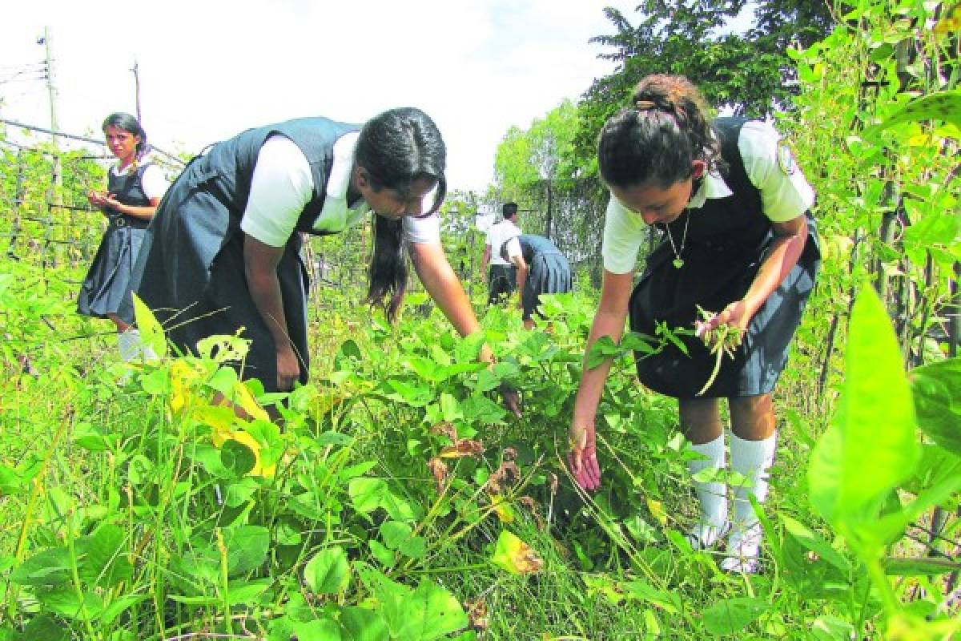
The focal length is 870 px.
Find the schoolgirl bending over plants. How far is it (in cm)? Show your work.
Pixel: (714, 271)
Edge pixels: (683, 78), (725, 567)
Size in the image = √((725 - 683)² + (567 - 78)²) = 491 px
Physical size ≈ 130.5 cm
Distance = focal length × physical size / size in the image = 870 × 130.5 / 491 = 231.2 cm
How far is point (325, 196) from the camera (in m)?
2.425
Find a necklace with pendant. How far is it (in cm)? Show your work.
Pixel: (682, 242)
Edge pixels: (674, 268), (686, 211)
Size in the image = √((686 - 674)² + (268 - 211)²) = 58 px
Physical size ≈ 15.6 cm
Distance = focal length × physical size / size in the image = 870 × 15.6 / 58 = 234.0 cm
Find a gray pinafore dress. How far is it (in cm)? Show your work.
Pixel: (720, 285)
Edge pixels: (702, 397), (745, 120)
Size in the image = √((745 - 702)² + (397 - 120)²) = 280 px
Physical size ≈ 77.1 cm
Distance = focal length × physical size / size in the image = 870 × 77.1 / 280 = 239.6 cm
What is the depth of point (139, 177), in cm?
423.3
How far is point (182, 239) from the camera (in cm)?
248.7
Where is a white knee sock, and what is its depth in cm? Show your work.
Pixel: (744, 511)
Edge pixels: (740, 571), (754, 441)
Size in the image = √((754 - 740)² + (571 - 441)²) = 131 px
Physical size ≈ 36.2 cm
Distance = focal length × physical size / size in the image = 870 × 36.2 / 131 = 240.4 cm
